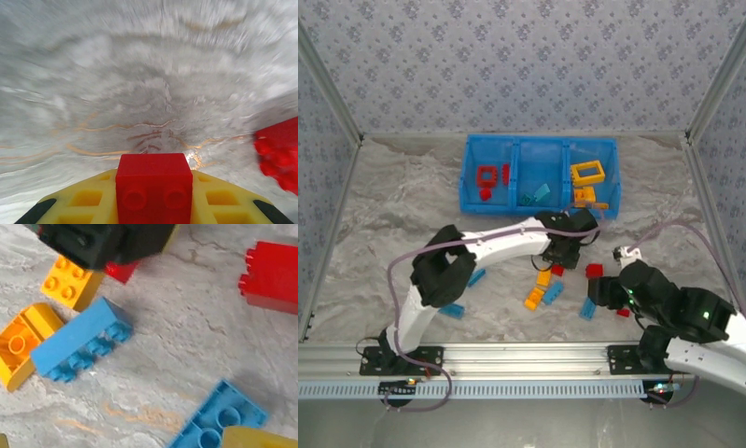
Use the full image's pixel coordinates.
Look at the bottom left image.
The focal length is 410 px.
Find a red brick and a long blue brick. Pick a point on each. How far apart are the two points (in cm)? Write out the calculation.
Red brick: at (285, 279), depth ≈ 22.2 cm
Long blue brick: at (79, 339), depth ≈ 26.0 cm
Offset in the image plane ≈ 12.1 cm
Depth offset = 26.0 - 22.2 = 3.8 cm
Straight-line distance = √(offset in the image plane² + depth offset²) = √(12.1² + 3.8²) = 12.7 cm
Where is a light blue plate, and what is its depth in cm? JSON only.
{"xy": [212, 439], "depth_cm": 22.7}
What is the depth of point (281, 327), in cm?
24.7
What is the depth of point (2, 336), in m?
0.296
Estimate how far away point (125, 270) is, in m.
0.256
